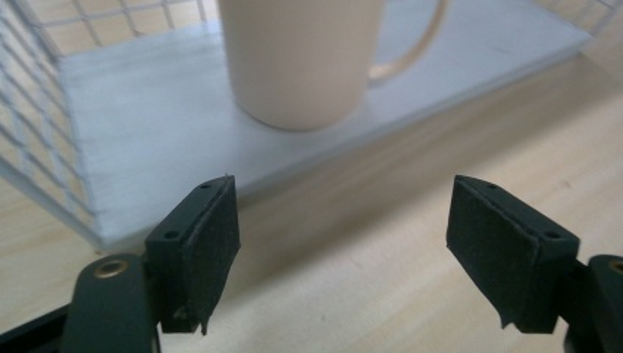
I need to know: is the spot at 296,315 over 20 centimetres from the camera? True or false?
False
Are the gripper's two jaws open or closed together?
The two jaws are open, with a gap between them.
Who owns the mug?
The photo can't tell.
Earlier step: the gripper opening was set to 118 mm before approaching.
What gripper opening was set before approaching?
118 mm
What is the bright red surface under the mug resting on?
The surface isn't red; it's pale grey, and sits over light wood.
